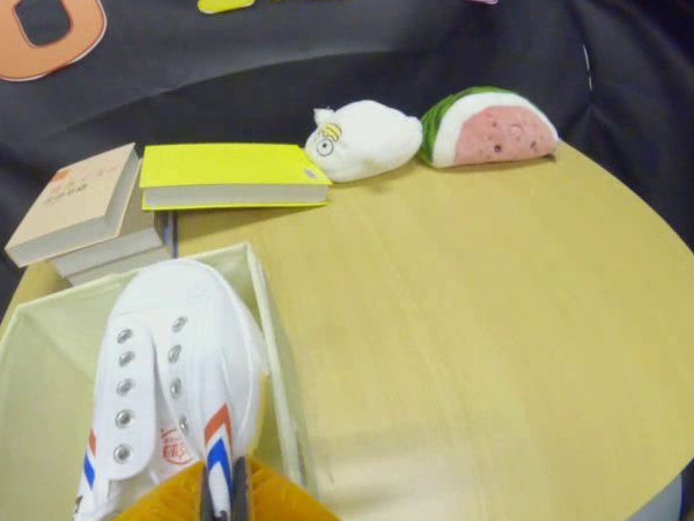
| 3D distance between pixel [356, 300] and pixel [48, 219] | 40.9 centimeters. |
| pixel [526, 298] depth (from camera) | 40.8 centimeters. |
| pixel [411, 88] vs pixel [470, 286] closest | Pixel [470, 286]. |
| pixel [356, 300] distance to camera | 40.8 centimeters. |
